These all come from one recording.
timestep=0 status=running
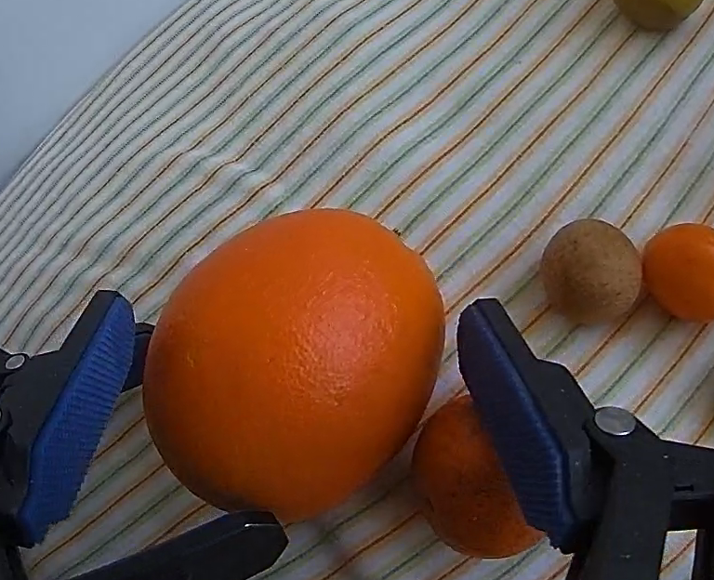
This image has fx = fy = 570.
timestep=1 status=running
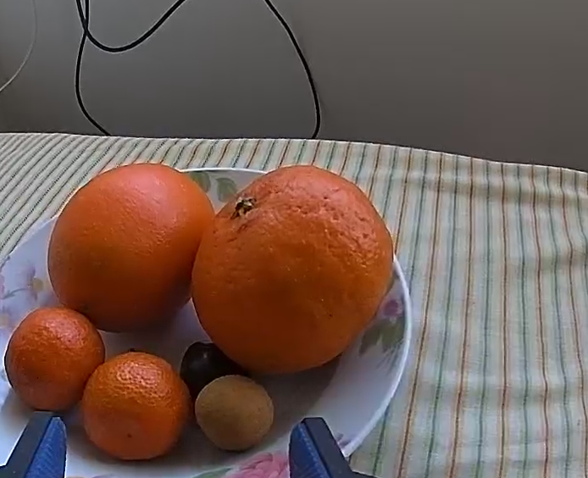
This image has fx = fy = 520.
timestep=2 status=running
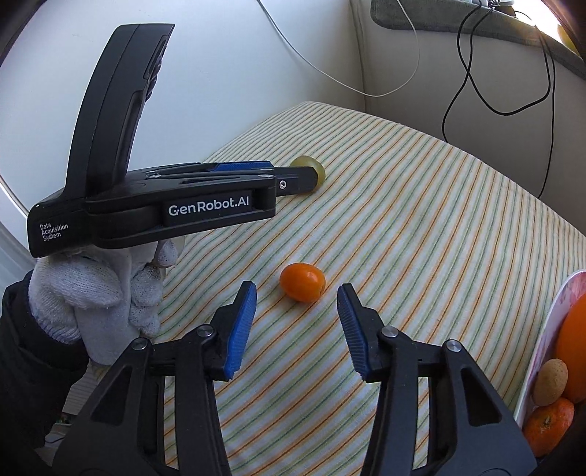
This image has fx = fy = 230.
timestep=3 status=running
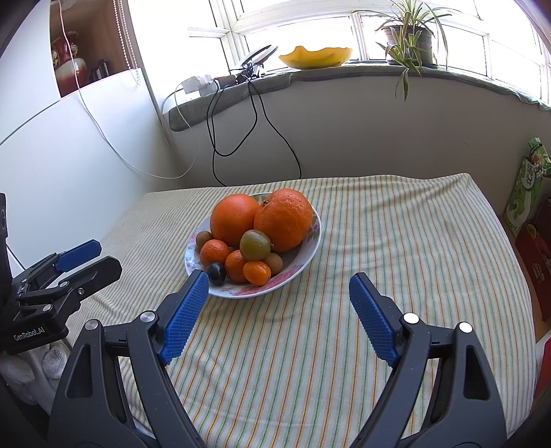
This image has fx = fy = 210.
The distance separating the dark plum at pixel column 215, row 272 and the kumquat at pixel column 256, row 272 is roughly 4.6 centimeters.
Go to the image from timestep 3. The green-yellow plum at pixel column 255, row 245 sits 21.1 centimeters from the camera.
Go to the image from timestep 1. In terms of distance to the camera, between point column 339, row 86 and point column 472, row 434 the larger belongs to point column 339, row 86.
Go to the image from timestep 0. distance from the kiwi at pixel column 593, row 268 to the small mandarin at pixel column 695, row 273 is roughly 2.7 centimeters
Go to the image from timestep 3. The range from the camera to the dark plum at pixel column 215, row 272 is 21.8 centimeters.
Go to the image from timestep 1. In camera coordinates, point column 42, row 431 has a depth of 9.0 centimeters.
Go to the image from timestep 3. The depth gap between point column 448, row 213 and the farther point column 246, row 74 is 33.1 centimeters.
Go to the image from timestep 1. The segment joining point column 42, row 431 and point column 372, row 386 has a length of 10.4 centimeters.
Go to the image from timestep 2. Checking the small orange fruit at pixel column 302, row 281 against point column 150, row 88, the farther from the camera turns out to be the small orange fruit at pixel column 302, row 281.
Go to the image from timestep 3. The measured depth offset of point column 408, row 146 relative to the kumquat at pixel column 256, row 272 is 22.7 centimeters.
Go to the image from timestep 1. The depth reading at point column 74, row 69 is 54.4 centimeters.
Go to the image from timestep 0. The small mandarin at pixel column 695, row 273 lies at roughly 12.0 centimeters from the camera.
